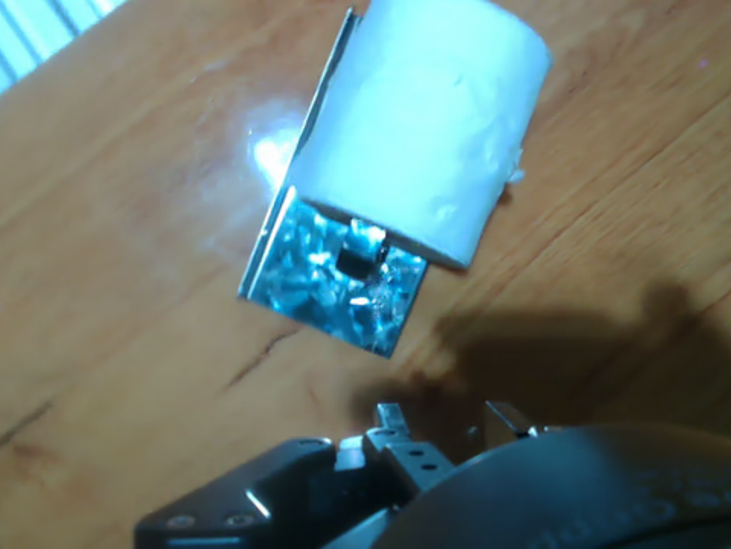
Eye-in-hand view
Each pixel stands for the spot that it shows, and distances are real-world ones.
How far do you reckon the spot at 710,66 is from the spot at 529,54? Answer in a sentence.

That's roughly 16.8 centimetres.

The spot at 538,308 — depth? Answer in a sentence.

The camera is 42.6 centimetres from the spot at 538,308.

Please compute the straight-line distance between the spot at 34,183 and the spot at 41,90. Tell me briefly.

About 5.7 centimetres.

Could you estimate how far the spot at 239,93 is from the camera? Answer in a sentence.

It's roughly 41.6 centimetres from the lens.

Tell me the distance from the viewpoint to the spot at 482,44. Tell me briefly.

Looks like 30.9 centimetres.

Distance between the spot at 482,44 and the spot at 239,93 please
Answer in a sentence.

I get 16.6 centimetres.

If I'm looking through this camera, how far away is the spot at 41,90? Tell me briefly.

41.3 centimetres, roughly.

